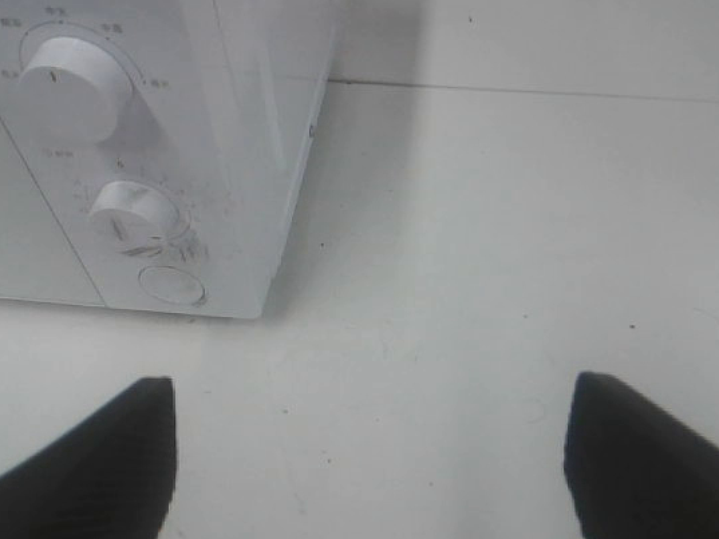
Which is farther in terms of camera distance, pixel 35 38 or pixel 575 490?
pixel 35 38

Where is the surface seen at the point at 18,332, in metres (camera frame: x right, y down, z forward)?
(-0.206, 0.038, 0.412)

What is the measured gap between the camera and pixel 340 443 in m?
0.362

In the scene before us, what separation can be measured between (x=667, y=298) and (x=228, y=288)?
0.882 ft

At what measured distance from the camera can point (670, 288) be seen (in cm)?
42.2

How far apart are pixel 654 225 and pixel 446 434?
0.707ft

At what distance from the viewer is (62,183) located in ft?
1.037

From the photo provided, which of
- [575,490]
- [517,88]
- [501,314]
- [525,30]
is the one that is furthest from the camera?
[525,30]

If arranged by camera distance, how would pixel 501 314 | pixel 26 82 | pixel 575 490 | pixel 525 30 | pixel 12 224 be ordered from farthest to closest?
pixel 525 30, pixel 501 314, pixel 12 224, pixel 26 82, pixel 575 490

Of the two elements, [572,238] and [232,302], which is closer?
[232,302]

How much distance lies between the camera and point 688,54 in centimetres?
57.3

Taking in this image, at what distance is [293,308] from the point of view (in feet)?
1.369

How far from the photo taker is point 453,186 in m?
0.481

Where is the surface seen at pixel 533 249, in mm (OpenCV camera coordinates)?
(116, -13, 443)

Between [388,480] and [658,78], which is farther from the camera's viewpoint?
[658,78]

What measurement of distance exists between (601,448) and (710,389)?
1.040ft

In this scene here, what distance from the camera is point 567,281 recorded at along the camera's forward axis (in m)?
0.426

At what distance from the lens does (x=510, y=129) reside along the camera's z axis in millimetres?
518

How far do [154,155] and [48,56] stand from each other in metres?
0.060

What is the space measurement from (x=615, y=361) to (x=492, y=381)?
0.074 meters

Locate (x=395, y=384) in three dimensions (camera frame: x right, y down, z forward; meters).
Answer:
(0.021, 0.066, 0.383)

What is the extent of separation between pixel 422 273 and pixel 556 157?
0.153m

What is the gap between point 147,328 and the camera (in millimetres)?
410
